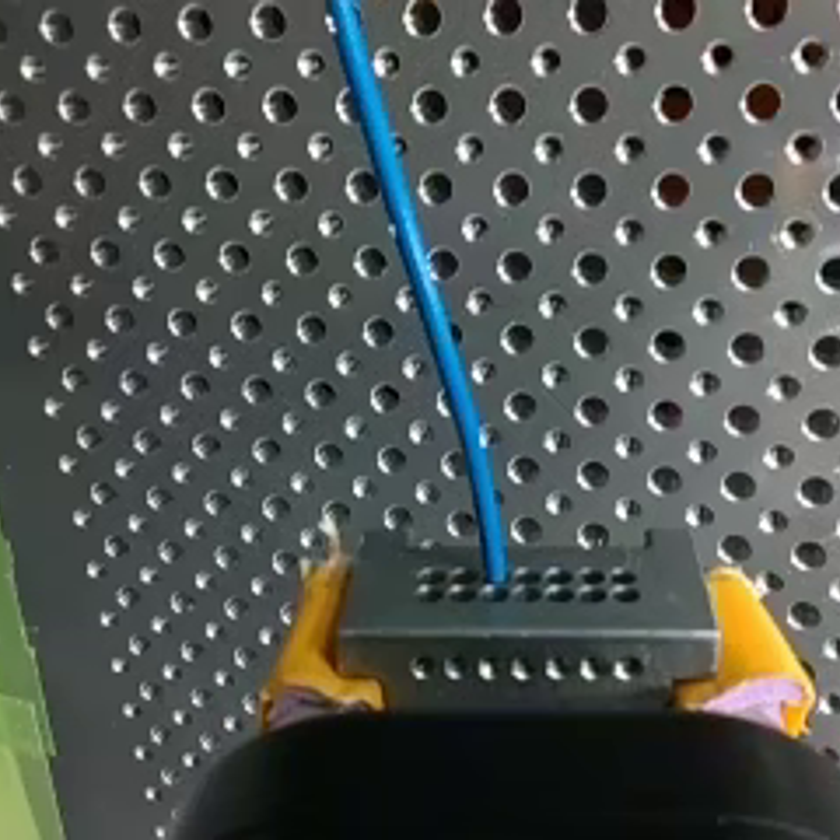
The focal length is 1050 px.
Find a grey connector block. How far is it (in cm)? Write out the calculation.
Pixel: (582, 638)
Edges: (341, 623), (712, 618)
Size in pixels = sqrt((712 - 341)^2 + (623 - 618)^2) = 371 px
Actual size: about 4.0 cm
Depth = focal length * actual size / size in pixels = 1050 * 4.0 / 371 = 11.3 cm
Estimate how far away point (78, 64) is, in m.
0.279
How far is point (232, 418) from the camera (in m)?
0.322
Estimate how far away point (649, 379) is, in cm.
28.1
